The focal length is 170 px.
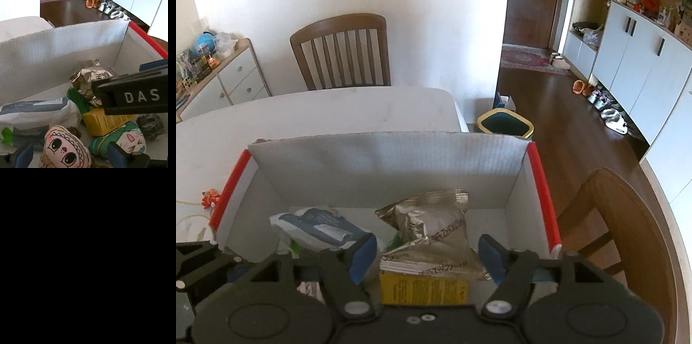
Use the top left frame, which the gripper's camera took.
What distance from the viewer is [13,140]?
0.600 feet

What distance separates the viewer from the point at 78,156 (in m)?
0.141

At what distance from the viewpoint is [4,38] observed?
34.4 cm

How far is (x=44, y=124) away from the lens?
177 mm

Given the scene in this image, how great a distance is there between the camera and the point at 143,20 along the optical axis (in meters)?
1.796

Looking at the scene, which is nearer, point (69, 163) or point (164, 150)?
point (69, 163)

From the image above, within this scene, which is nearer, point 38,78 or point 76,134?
point 76,134

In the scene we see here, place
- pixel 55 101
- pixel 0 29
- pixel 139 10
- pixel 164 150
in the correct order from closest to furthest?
pixel 55 101
pixel 164 150
pixel 0 29
pixel 139 10

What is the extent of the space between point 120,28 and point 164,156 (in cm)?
20.9

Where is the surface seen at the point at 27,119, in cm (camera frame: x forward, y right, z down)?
(16.9, -5.9, 3.6)

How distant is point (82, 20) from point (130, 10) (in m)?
0.586

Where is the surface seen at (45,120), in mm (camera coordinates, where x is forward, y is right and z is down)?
(173, -40, 38)

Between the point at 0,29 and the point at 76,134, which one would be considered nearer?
the point at 76,134

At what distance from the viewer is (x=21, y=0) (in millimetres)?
1017

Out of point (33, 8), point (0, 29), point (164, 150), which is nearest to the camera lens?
point (164, 150)

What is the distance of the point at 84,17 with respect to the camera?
200.2cm

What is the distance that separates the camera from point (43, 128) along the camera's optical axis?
0.594 feet

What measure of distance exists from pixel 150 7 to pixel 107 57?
1.694 metres

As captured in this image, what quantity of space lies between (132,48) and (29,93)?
17.7 centimetres

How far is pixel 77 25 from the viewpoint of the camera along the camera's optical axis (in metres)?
0.215

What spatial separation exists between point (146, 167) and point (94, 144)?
0.409 ft

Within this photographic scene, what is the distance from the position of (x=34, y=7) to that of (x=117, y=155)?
1230mm

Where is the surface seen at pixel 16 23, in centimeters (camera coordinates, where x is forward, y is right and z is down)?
(39.3, -16.6, -15.8)
